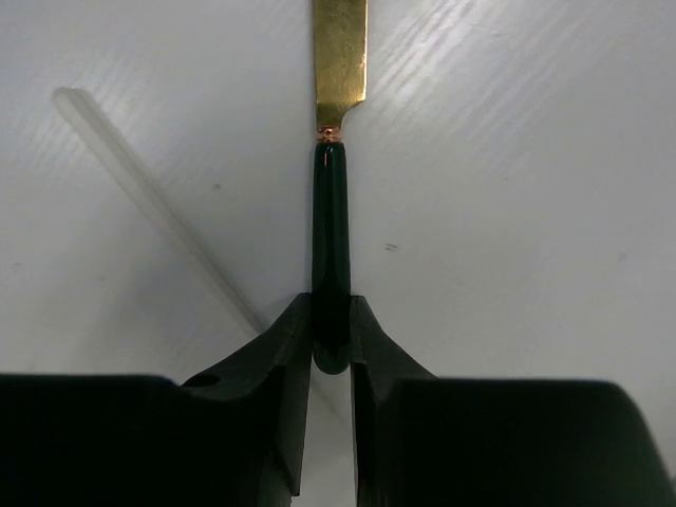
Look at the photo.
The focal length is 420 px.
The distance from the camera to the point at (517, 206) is 0.143 m.
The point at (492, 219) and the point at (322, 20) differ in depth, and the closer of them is the point at (322, 20).
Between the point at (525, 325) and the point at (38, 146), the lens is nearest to the point at (38, 146).
